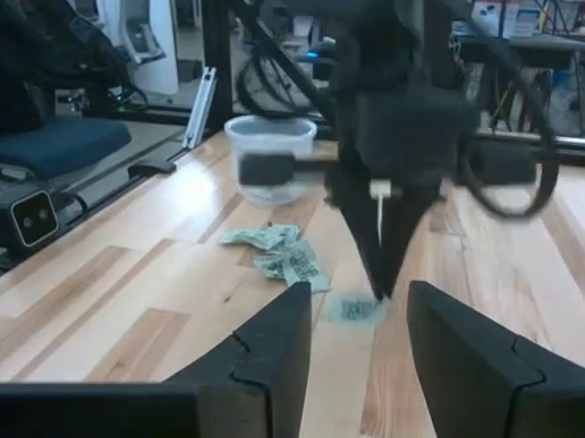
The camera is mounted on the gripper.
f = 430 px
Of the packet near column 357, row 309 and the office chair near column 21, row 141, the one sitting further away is the office chair.
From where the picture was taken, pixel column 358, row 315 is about 13.0 inches away.
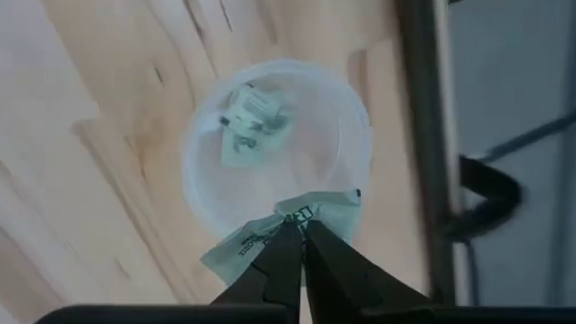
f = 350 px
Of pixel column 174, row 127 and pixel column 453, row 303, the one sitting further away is pixel column 453, row 303.
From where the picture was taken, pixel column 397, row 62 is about 10.9 inches away.
